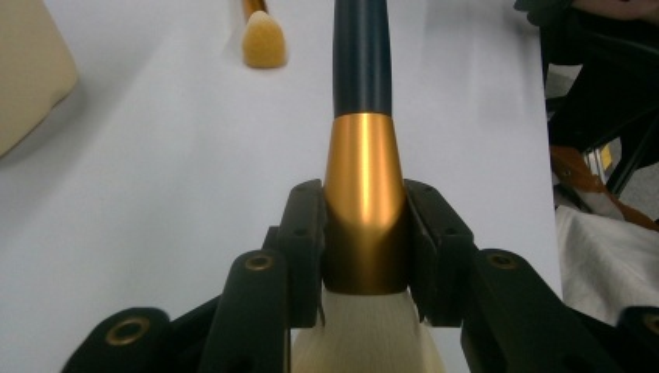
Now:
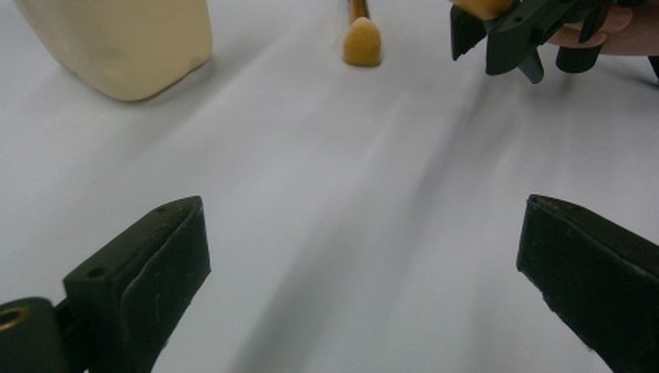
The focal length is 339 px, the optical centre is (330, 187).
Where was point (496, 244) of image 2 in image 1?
hidden
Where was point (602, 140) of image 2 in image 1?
[498, 120]
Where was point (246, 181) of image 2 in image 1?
[161, 240]
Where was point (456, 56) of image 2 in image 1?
moved
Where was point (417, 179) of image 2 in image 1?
hidden
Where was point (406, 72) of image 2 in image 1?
[315, 69]
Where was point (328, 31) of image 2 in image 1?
[221, 25]
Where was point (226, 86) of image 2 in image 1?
[108, 118]
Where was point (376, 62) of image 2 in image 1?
[282, 62]
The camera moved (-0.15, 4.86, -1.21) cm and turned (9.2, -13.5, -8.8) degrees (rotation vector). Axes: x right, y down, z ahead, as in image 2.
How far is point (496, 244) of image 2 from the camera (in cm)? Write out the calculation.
Same point in image 1: hidden, so can't triangulate
Estimated depth ≈ 19.1 cm
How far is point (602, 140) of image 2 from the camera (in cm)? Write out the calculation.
Same point in image 1: (498, 120)
Lens distortion: small
With the camera's turn undone = (498, 120) rotated by (-9.2, 13.5, 8.8) degrees = (615, 206)
Parallax in y = 206 - 140 = 66 px
Pixels from centre = 206 - 187 = 19 px
Depth = (focal length * move down - pixels from centre * move ahead) / parallax = (339 * 4.86 - 19 * (-1.21)) / 66 = (1647.54 - (-22.99)) / 66 = 1670.53 / 66 = 25.3 cm
